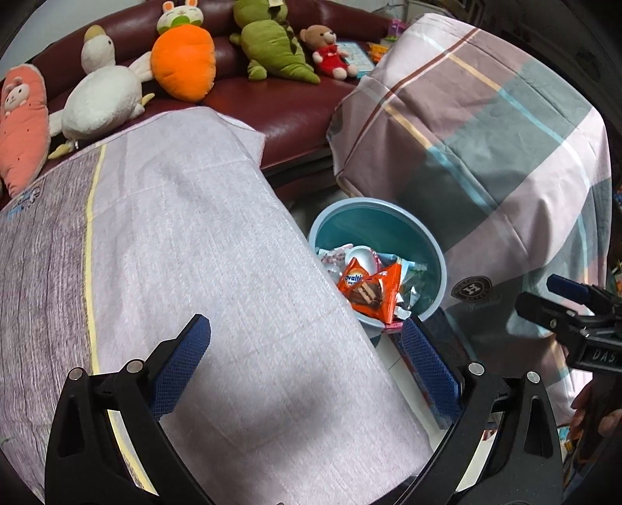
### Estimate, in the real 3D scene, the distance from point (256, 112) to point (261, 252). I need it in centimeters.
My estimate is 52.4 centimeters.

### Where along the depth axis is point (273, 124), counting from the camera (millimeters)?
Point (273, 124) sits about 558 millimeters away.

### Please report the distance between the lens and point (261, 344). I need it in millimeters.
Maybe 198 millimeters.

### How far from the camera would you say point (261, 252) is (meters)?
Around 0.249 meters.

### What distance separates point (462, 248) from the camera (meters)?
About 0.344 meters.

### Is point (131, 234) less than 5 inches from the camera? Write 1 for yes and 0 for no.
0

